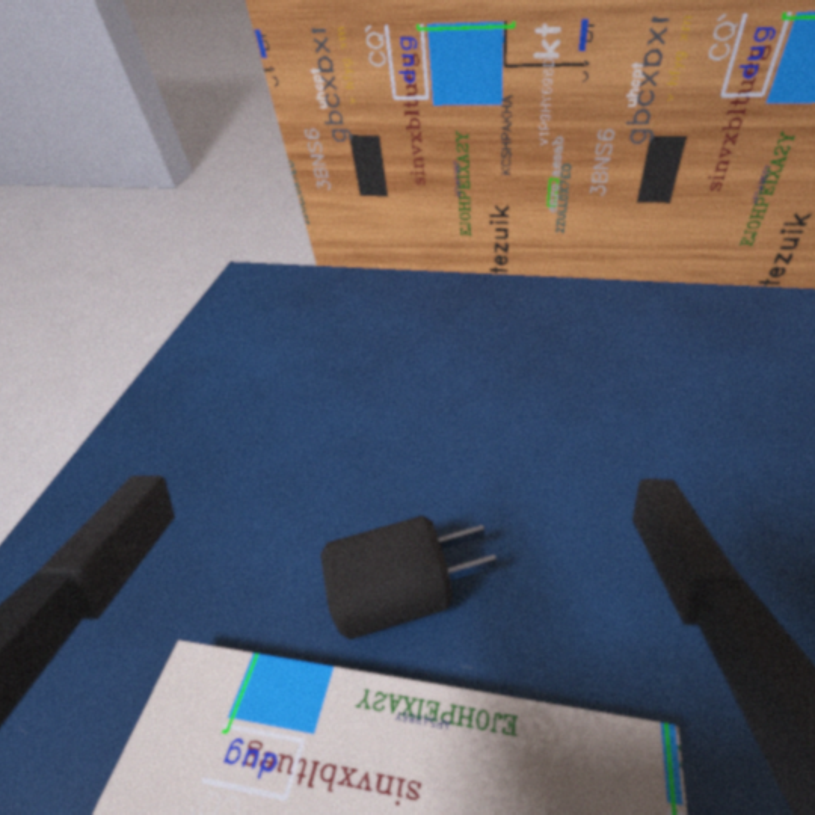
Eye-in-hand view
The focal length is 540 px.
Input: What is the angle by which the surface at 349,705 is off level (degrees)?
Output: 0°
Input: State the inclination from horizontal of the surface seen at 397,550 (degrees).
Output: 0°
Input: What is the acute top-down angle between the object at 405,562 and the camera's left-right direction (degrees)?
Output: 14°
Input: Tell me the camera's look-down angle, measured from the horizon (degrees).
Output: 46°
